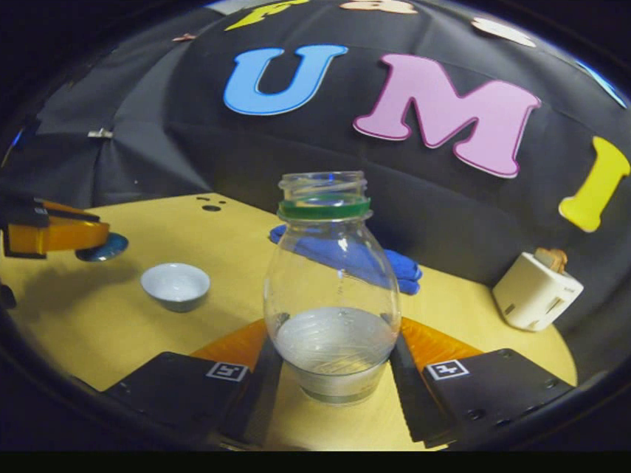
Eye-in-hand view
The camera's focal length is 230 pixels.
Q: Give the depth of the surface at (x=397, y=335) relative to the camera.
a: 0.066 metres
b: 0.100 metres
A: b: 0.100 metres
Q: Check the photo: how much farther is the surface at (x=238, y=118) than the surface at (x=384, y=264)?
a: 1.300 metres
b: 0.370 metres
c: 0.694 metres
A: b: 0.370 metres
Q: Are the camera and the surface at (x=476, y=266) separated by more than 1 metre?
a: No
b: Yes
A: a: No
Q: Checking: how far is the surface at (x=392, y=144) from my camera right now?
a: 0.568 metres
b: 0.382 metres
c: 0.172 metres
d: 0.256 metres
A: b: 0.382 metres
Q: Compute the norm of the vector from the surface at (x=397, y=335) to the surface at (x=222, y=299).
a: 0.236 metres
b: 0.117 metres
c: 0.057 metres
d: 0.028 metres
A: a: 0.236 metres
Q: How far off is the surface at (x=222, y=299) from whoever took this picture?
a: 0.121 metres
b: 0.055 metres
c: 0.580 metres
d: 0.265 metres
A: d: 0.265 metres
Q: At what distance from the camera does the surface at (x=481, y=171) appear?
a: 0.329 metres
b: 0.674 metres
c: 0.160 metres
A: a: 0.329 metres
